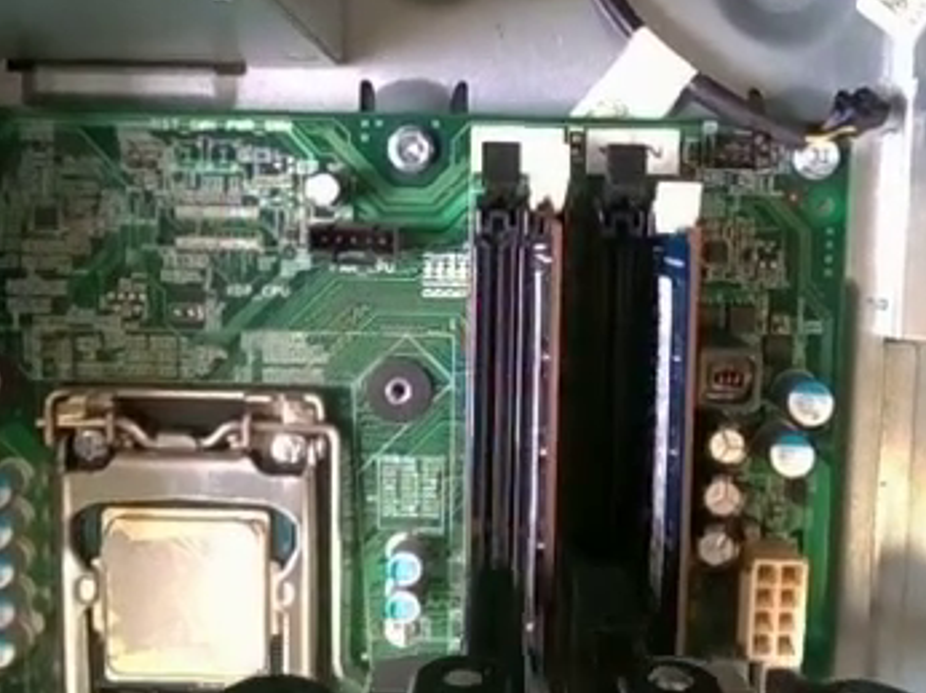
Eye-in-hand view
Do you know how wide the square metal processor socket is, in mm? Answer: 31
How far does the camera sit from the green circuit board at pixel <113, 250>, in mm? Answer: 189
